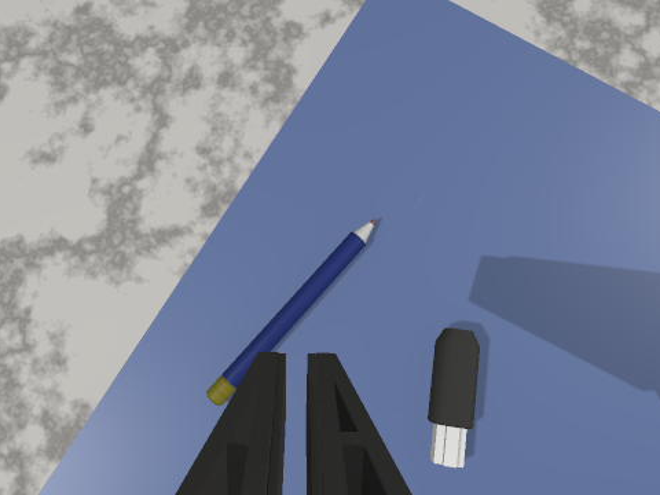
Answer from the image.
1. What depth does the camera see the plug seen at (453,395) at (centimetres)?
20.6 cm
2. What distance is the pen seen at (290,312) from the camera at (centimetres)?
21.5 cm
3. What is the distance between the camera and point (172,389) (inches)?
8.5 in
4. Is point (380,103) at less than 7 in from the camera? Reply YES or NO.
NO
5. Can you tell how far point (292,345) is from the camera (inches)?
8.7 in
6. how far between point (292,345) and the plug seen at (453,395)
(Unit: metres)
0.068 m
